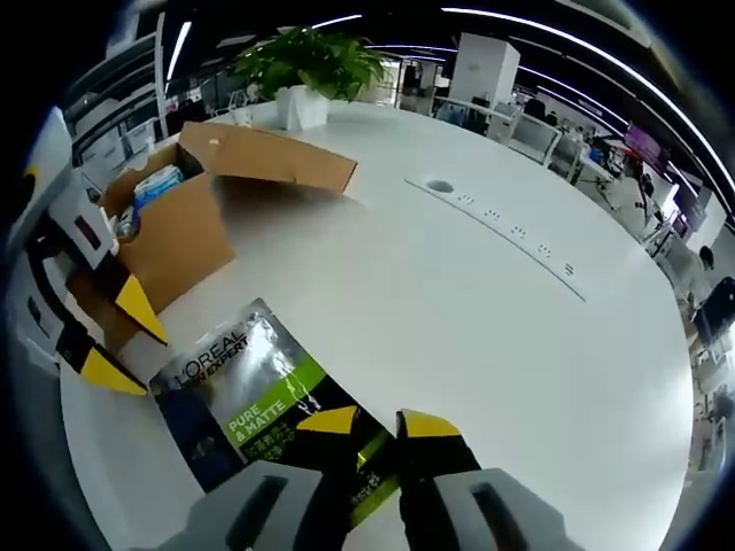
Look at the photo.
hey which is further back, the shoe box near <185, 219> or the table near <481, 297>

The table

What's the length of the vector from the spot at pixel <551, 156> to the shoe box near <185, 219>?

296.2 cm

The spot at pixel <194, 223> or the spot at pixel <453, 470>, farther from camera?

The spot at pixel <194, 223>

camera to the spot at pixel <500, 212> distance pls

29.5 cm

